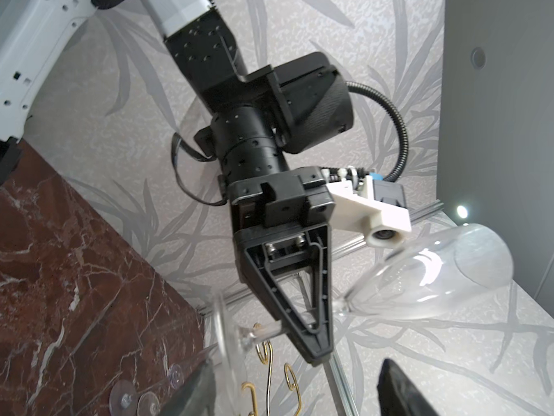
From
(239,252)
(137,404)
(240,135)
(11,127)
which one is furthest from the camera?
(137,404)

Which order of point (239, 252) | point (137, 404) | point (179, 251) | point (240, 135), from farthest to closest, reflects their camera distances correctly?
1. point (179, 251)
2. point (137, 404)
3. point (240, 135)
4. point (239, 252)

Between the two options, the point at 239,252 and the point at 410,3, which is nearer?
the point at 239,252

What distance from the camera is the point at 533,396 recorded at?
1.893ft

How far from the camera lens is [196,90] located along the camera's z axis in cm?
24.9

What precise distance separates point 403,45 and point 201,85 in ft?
2.068

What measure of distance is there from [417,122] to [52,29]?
81.1cm

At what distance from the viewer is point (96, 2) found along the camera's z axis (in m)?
0.350

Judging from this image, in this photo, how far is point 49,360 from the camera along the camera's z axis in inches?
17.50

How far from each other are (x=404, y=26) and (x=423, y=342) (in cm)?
75.7

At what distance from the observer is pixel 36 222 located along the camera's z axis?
0.522 metres

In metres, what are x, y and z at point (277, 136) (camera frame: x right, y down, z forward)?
(0.001, -0.060, 0.250)

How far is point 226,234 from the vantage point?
0.891 meters

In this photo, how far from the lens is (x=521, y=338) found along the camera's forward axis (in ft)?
2.145

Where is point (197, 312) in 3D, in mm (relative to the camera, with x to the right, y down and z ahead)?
(-268, 334, 959)

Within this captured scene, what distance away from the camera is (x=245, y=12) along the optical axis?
22.83 inches

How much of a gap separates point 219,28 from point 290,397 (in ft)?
2.688

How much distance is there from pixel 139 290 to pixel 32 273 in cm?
26.4

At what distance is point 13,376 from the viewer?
0.392 meters

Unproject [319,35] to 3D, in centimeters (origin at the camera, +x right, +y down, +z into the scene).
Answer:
(9.8, -36.3, 62.5)

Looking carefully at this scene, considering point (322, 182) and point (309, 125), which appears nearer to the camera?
point (322, 182)

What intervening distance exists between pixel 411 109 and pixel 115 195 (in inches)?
32.68

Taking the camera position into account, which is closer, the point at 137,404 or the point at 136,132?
the point at 137,404
